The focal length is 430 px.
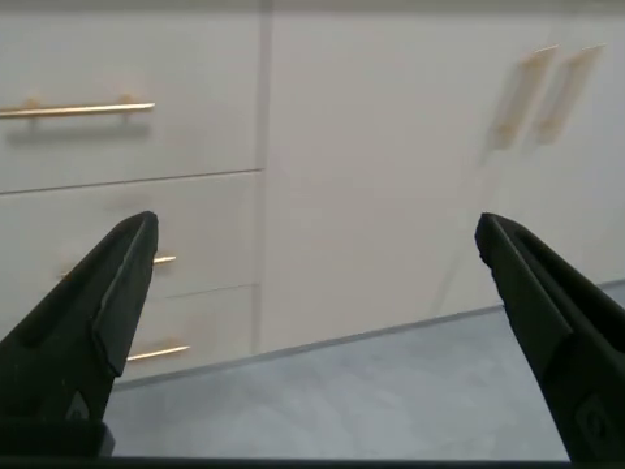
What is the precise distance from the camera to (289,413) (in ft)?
2.963

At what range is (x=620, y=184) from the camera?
903 mm

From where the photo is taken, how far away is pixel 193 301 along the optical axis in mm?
704

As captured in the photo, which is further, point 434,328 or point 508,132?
point 434,328

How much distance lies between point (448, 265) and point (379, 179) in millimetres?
326

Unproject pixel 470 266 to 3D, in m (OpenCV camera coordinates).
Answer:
(0.334, 0.068, 0.925)

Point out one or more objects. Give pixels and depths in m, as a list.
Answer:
- drawers (69,130): 0.460 m

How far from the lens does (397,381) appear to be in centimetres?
99.5

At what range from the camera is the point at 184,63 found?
45.6 centimetres

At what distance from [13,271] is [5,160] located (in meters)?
0.172

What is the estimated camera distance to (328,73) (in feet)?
1.726

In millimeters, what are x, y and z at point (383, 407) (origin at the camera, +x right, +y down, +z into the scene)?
(155, 381, 950)

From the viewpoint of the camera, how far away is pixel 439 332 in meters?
1.097

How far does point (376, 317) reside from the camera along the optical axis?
0.941 metres

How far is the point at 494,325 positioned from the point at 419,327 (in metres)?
0.206

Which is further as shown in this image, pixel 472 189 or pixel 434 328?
pixel 434 328

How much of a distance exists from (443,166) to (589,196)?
1.343ft
